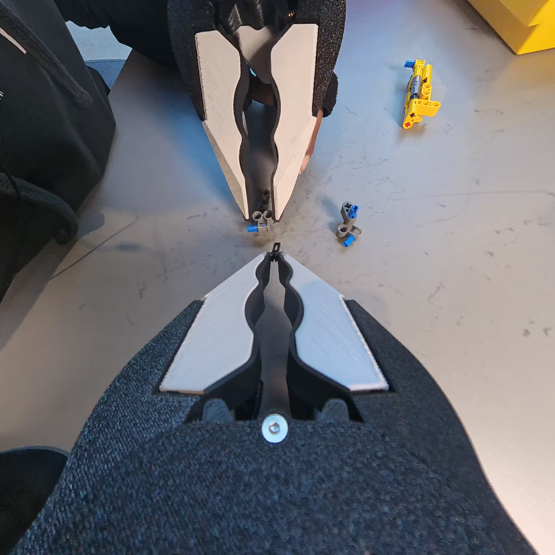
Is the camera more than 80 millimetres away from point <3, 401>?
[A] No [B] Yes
[B]
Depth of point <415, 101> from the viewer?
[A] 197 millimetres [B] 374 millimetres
[A]
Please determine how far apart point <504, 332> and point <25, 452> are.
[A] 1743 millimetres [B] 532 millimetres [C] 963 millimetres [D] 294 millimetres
[D]
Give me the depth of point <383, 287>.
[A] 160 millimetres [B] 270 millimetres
[A]
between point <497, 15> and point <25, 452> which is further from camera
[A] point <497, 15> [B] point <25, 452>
[A]
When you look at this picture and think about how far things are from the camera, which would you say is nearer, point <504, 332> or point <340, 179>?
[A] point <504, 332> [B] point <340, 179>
[A]
